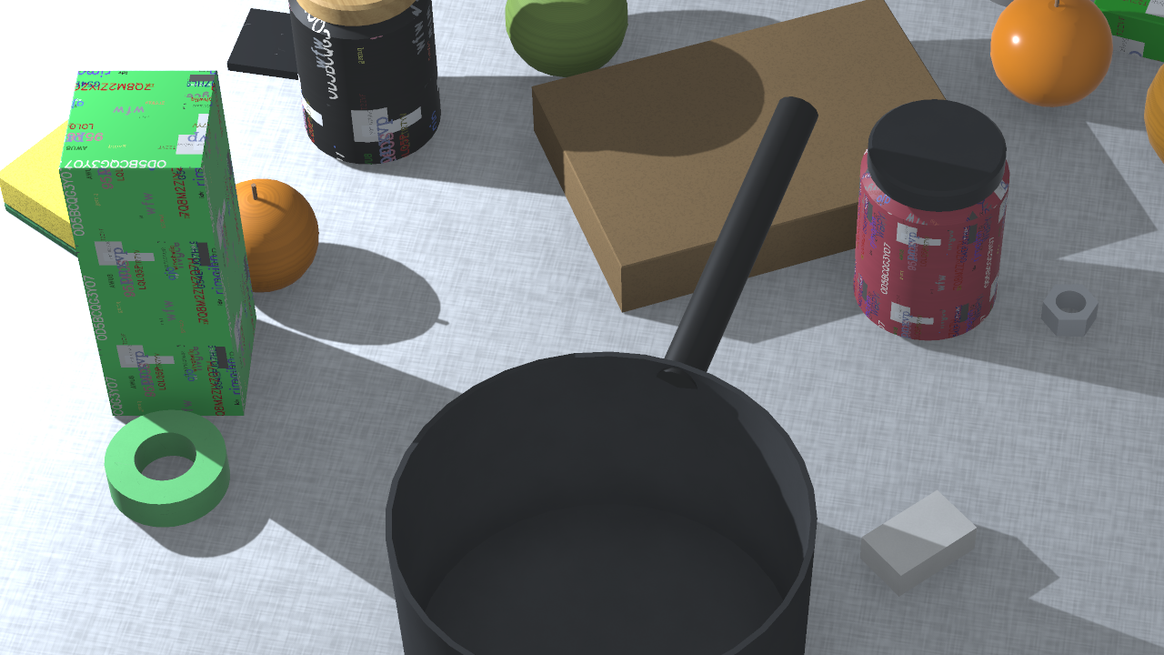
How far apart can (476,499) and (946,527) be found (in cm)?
23.5

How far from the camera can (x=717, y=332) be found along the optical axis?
1462 millimetres

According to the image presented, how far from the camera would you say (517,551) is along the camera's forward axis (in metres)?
1.51

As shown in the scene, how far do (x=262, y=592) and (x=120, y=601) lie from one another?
0.233ft

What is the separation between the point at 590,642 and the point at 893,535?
0.16 metres

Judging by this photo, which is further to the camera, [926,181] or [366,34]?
[366,34]

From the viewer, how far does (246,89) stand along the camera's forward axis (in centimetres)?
175.0

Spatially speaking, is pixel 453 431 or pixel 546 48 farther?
pixel 546 48

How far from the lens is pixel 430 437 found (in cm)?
142.9

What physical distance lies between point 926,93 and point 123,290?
1.543 feet

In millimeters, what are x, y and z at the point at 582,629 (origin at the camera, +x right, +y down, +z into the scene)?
(0, 149, 1481)

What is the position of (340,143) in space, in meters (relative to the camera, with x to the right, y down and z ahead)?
(-0.136, -0.104, 1.689)

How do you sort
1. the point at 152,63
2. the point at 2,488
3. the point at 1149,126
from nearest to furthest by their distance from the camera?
the point at 2,488
the point at 1149,126
the point at 152,63

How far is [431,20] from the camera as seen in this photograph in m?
1.66

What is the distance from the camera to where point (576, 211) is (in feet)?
5.47

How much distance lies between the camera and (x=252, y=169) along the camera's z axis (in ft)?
5.60

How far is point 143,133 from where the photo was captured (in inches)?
57.57

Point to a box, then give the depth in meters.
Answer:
(702, 132), 1.664 meters
